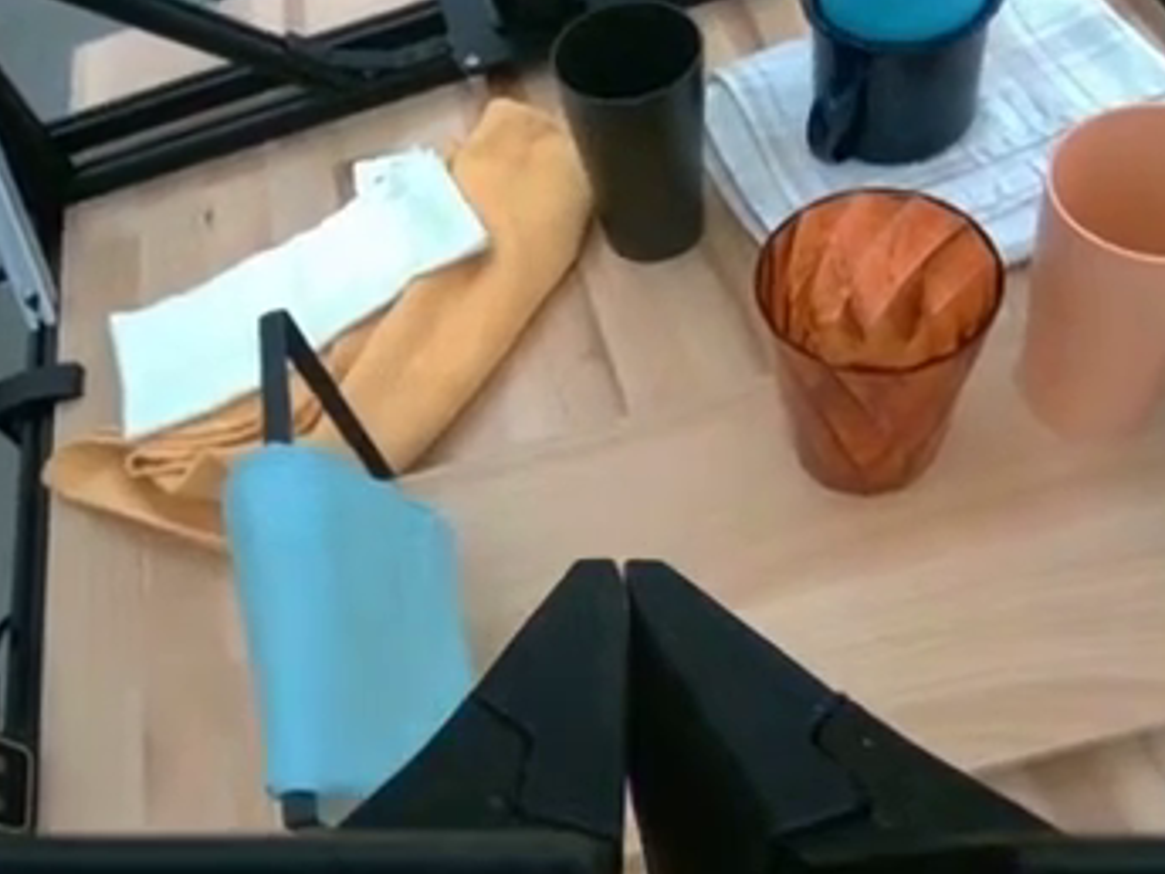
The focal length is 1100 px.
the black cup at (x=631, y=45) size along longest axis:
5 inches.
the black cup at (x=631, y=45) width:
3 inches.
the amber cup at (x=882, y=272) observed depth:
18 inches.
